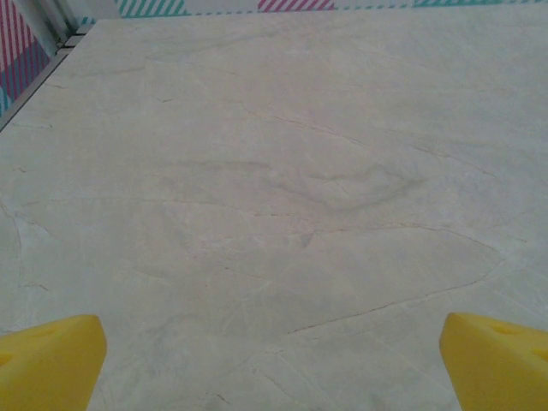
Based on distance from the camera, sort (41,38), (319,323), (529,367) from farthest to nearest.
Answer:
(41,38) → (319,323) → (529,367)

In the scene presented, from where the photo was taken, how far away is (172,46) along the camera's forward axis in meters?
0.339

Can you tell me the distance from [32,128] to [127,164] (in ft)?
0.352

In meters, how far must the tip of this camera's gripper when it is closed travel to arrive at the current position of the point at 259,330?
0.073

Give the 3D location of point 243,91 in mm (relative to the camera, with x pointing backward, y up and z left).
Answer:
(-282, 97, 21)

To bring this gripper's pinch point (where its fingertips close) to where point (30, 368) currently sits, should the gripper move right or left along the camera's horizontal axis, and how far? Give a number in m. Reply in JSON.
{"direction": "left", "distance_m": 0.050}

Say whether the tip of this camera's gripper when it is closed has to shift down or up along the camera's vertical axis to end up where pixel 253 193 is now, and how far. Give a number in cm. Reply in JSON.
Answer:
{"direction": "up", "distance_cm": 4.4}

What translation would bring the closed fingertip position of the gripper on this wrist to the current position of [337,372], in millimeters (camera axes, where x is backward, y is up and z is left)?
(-55, -38, -30)

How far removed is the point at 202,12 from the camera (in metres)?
0.401

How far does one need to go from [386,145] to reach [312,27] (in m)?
0.182

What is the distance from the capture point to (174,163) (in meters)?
0.236

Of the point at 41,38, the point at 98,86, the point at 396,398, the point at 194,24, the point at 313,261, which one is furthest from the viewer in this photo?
the point at 41,38

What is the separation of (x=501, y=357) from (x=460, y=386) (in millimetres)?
20

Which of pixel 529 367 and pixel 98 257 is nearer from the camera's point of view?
pixel 529 367

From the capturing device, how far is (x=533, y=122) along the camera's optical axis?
0.760 ft

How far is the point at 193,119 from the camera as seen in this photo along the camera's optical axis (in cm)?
26.4

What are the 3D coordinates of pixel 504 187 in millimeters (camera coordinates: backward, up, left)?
(-201, 12, -142)

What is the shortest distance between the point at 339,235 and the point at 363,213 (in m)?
0.021

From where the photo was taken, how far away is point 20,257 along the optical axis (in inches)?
7.83

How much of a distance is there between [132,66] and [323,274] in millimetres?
276

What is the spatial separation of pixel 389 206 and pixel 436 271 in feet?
0.148

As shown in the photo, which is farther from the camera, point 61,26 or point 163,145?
point 61,26

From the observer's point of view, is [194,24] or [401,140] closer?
[401,140]

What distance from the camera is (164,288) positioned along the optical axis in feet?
0.586

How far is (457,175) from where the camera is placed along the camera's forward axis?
0.209 meters

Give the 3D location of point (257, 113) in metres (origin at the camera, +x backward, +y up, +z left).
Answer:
(-0.262, 0.073, 0.009)

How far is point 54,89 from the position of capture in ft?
1.011
